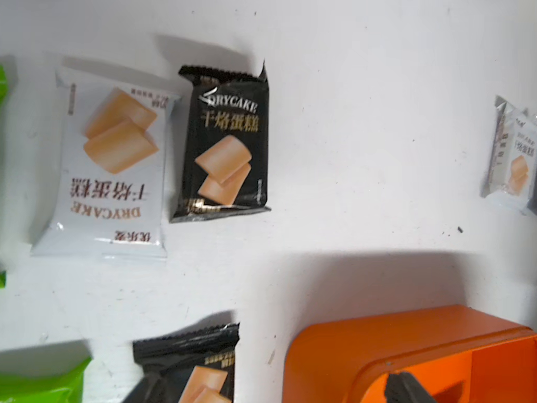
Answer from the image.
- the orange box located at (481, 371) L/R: right
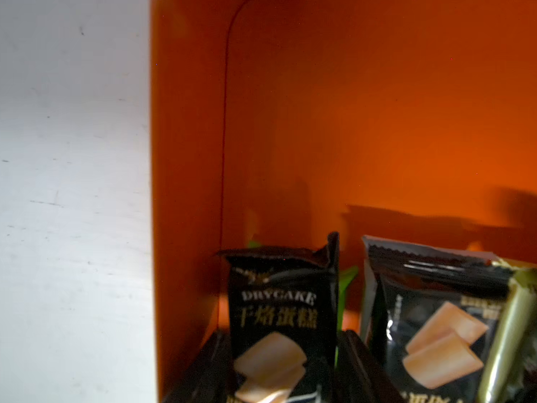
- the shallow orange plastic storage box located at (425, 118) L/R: right
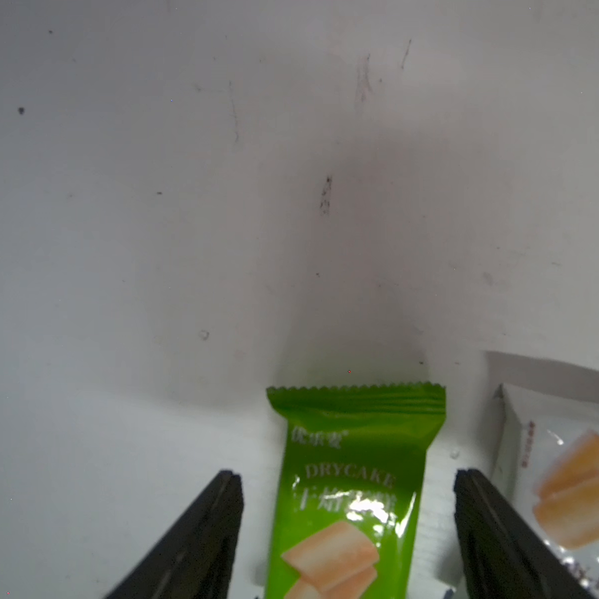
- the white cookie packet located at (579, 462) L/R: right
